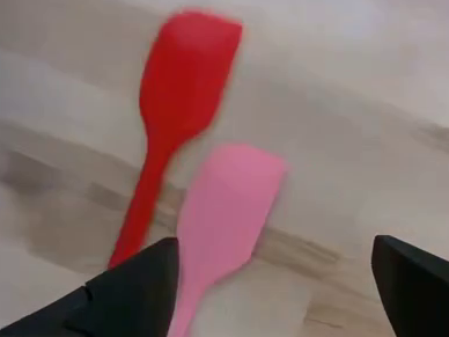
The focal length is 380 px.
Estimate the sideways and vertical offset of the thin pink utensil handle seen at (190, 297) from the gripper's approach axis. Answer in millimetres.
38mm left; 54mm down
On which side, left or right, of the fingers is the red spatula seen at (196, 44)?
left
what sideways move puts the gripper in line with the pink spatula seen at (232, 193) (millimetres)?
19mm left
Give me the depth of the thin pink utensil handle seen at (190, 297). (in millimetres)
179mm
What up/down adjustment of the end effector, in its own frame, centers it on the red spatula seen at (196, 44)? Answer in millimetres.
58mm up
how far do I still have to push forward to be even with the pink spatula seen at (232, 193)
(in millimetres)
72mm
